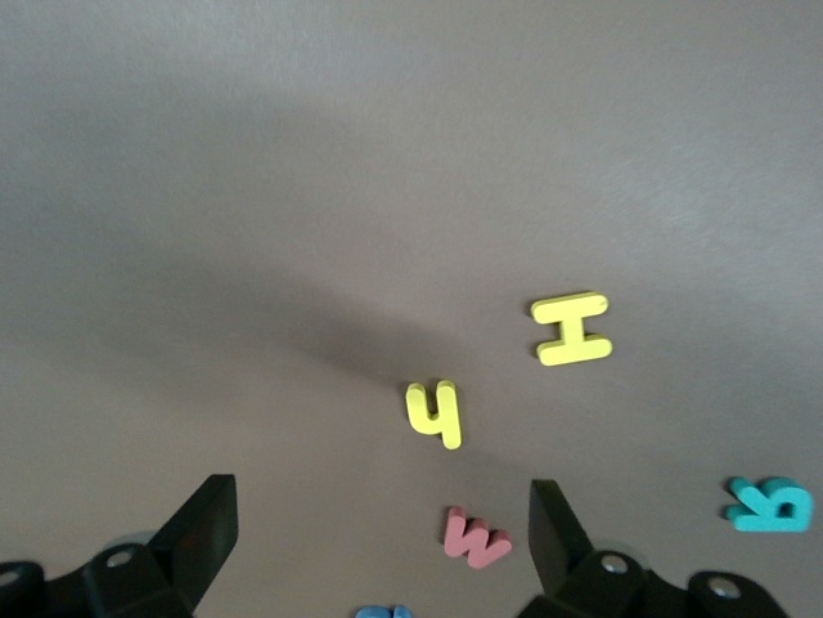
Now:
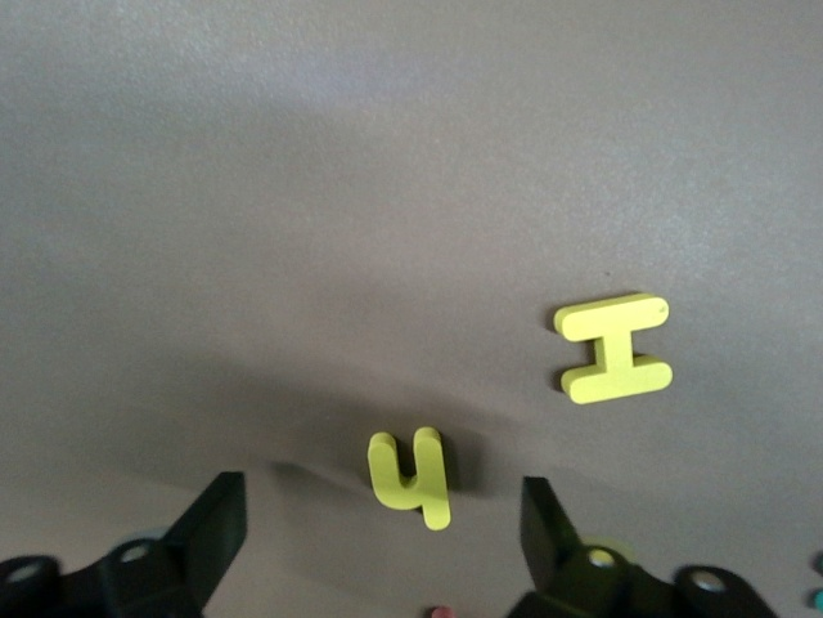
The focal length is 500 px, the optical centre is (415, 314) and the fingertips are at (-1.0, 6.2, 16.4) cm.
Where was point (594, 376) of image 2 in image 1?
[558, 347]
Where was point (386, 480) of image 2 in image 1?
[418, 415]
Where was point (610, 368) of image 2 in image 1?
[568, 342]
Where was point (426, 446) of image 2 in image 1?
[445, 392]
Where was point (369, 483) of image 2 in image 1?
[406, 415]
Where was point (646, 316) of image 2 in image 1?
[592, 307]
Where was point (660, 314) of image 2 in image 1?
[601, 306]
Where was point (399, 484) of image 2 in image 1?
[427, 418]
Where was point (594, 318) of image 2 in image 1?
[556, 309]
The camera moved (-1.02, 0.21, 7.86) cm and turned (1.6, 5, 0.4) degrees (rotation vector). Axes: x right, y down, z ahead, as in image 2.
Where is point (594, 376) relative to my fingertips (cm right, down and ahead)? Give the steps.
Match in image 1: (558, 347)
Lens distortion: small
Corrected for the turn = (558, 347) rotated by (-1.6, -5, -0.4) degrees = (512, 359)
Parallax in x = 512 - 594 = -82 px
Pixels from centre = 512 - 415 = 97 px
Depth = (focal length · move right - pixels from centre · move ahead) / parallax = (500 · (-1.02) - 97 · 7.86) / (-82) = (-510 - 762.42) / (-82) = -1272.42 / (-82) = 15.5 cm
Right of the camera = (x - centre x) · depth / focal length = (594 - 415) · 15.5 / 500 = 5.5 cm
Down from the camera = (y - centre y) · depth / focal length = (376 - 314) · 15.5 / 500 = 1.9 cm
From the fingertips = (right, down, depth) - fingertips = (5.5, 1.9, 15.5) - (-1.0, 6.2, 16.4) = (6.5, -4.3, -0.9) cm
Is that point where the fingertips would close? no
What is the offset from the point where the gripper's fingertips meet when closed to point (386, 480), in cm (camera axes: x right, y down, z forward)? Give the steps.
Match in image 1: (418, 415)
Lens distortion: small
Corrected for the turn = (418, 415) rotated by (-1.6, -5, -0.4) degrees = (375, 430)
Parallax in y = 430 - 480 = -50 px
Pixels from centre = 430 - 314 = 116 px
Depth = (focal length · move down - pixels from centre · move ahead) / parallax = (500 · 0.21 - 116 · 7.86) / (-50) = (105 - 911.76) / (-50) = -806.76 / (-50) = 16.1 cm
Right of the camera = (x - centre x) · depth / focal length = (386 - 415) · 16.1 / 500 = -0.9 cm
Down from the camera = (y - centre y) · depth / focal length = (480 - 314) · 16.1 / 500 = 5.3 cm
From the fingertips = (right, down, depth) - fingertips = (-0.9, 5.3, 16.1) - (-1.0, 6.2, 16.4) = (0.1, -0.9, -0.3) cm
Is that point where the fingertips would close? yes
